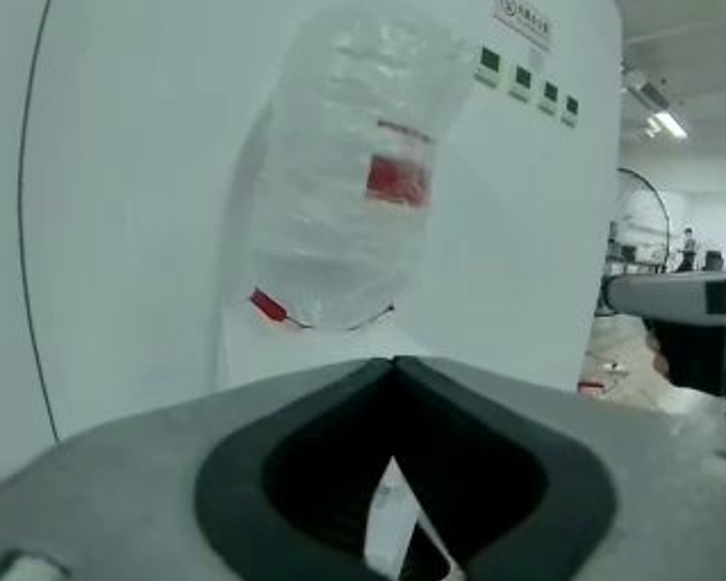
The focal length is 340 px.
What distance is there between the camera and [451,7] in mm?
614

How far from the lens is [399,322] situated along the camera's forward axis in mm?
790

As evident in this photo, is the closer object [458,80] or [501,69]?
[458,80]

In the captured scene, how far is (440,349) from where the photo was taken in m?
0.872

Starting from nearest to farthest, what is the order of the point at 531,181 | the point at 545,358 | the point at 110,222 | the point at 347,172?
the point at 347,172 → the point at 110,222 → the point at 531,181 → the point at 545,358

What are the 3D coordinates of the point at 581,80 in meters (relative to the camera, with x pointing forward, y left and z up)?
(0.883, -0.752, 0.679)

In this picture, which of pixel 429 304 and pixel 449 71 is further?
pixel 429 304

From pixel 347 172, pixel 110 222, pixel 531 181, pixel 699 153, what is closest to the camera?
pixel 347 172

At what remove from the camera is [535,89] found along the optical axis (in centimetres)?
79.8

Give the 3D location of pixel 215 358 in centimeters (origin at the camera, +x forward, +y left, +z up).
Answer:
(63.2, 26.9, -13.2)

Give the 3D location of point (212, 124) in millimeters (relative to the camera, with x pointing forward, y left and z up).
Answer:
(506, 258, 263)

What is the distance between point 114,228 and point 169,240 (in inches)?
3.55

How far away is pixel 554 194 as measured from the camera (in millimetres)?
934

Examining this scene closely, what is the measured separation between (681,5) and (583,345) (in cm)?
286.2

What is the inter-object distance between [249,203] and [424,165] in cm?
31.6

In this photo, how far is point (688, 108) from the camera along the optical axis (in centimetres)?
322.7

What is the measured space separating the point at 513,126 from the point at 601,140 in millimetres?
530

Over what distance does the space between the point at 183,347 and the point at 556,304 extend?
41.83 inches

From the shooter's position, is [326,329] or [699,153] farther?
[699,153]

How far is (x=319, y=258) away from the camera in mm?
425

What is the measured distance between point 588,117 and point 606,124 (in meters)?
0.147

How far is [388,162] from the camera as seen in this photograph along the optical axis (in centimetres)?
39.7

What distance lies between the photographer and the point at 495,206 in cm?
83.1
